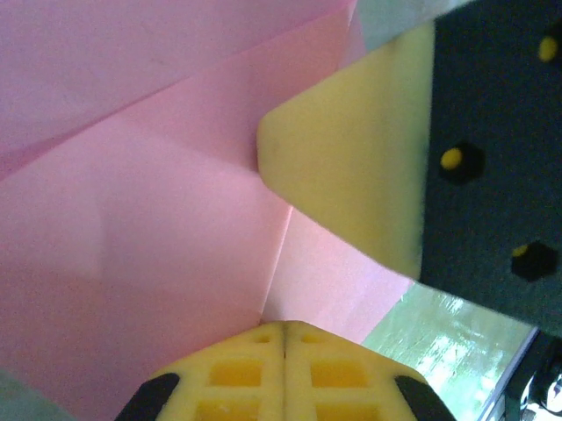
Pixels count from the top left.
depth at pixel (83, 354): 6.4 cm
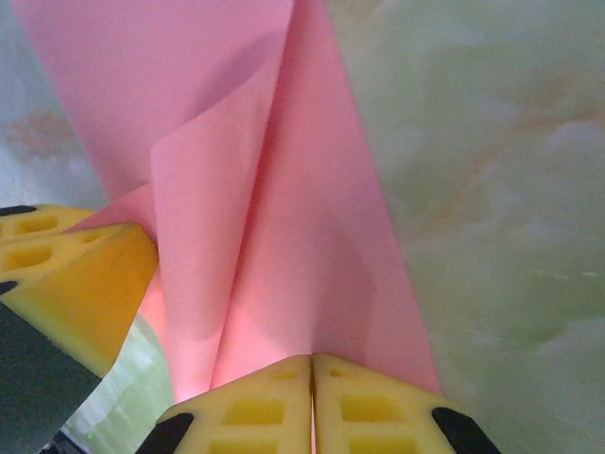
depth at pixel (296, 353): 9.7 cm
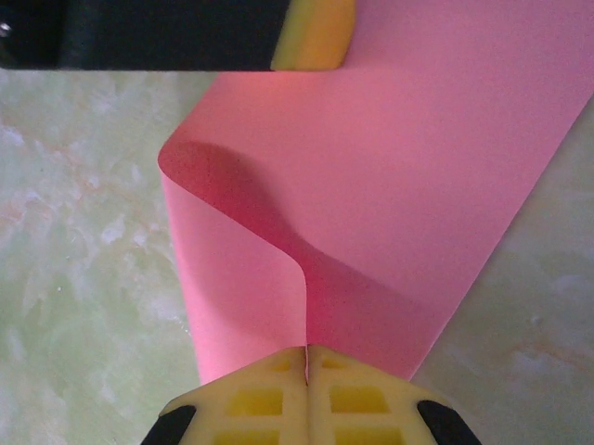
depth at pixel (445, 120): 9.0 cm
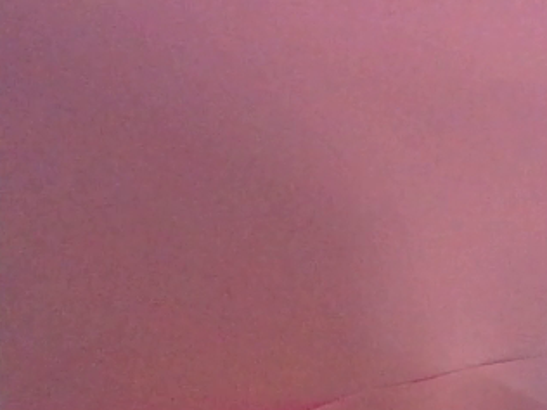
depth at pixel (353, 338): 8.5 cm
